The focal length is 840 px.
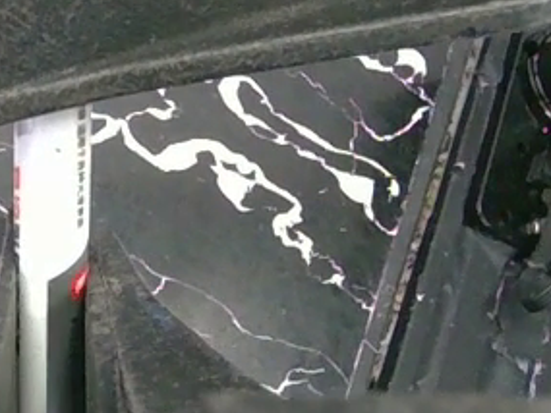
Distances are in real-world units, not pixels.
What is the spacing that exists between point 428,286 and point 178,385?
332 millimetres

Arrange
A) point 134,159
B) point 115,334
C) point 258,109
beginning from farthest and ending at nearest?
point 258,109
point 134,159
point 115,334

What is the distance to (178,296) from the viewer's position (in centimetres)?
34.1

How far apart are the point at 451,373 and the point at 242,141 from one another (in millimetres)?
134

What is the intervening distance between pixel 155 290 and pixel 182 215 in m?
0.04

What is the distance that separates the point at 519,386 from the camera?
411mm

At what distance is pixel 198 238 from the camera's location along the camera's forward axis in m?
0.35

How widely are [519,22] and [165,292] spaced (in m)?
0.26

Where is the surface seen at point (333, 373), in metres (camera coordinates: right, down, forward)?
(0.021, 0.068, 0.367)

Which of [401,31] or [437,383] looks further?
[437,383]

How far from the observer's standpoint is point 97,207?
33.4cm

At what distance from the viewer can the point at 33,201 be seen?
4.19 inches

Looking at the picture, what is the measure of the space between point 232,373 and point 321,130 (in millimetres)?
318

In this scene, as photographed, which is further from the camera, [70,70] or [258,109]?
[258,109]

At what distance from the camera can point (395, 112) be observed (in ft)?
1.39

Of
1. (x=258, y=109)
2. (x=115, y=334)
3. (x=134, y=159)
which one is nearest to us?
(x=115, y=334)

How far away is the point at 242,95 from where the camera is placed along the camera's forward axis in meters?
0.38

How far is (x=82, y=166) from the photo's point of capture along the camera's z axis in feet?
0.35

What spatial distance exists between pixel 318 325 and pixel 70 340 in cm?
26.2

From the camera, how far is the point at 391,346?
0.39m

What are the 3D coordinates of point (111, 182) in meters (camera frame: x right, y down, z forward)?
(-0.067, -0.010, 0.340)

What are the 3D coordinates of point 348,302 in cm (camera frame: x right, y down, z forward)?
(2.9, 4.0, 38.0)

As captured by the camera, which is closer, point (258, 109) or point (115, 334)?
point (115, 334)
